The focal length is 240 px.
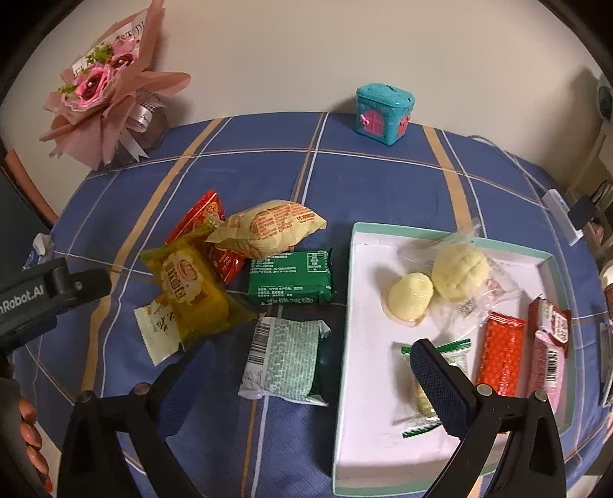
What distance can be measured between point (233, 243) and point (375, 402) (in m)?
0.17

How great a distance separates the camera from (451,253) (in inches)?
6.96

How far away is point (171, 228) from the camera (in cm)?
25.9

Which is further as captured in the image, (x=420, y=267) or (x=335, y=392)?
(x=420, y=267)

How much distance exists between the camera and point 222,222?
20.4 cm

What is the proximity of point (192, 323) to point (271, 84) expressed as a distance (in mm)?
437

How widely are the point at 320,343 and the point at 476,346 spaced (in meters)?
0.15

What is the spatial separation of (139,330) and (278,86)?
45.8 centimetres

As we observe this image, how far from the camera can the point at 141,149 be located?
324mm

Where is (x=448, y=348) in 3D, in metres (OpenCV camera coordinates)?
(0.116, 0.066, 0.167)

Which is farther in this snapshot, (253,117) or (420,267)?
(253,117)

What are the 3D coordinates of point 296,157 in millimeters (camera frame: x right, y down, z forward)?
(-20, -159, 307)

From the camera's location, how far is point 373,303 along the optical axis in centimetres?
20.2

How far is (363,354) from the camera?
0.18m

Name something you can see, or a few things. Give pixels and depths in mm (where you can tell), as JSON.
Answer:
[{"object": "pale green packet", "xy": [283, 360], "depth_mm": 161}, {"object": "pink bar", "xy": [548, 360]}, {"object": "red packet", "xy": [207, 211], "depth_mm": 219}, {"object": "cream bread packet", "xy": [267, 229], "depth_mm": 178}, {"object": "orange bar", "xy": [502, 352], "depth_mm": 159}, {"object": "green-edged biscuit packet", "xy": [424, 403]}]

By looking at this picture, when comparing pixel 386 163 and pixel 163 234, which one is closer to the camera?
pixel 163 234

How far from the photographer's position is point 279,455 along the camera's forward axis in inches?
5.68

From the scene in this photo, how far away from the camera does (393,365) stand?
0.578 feet
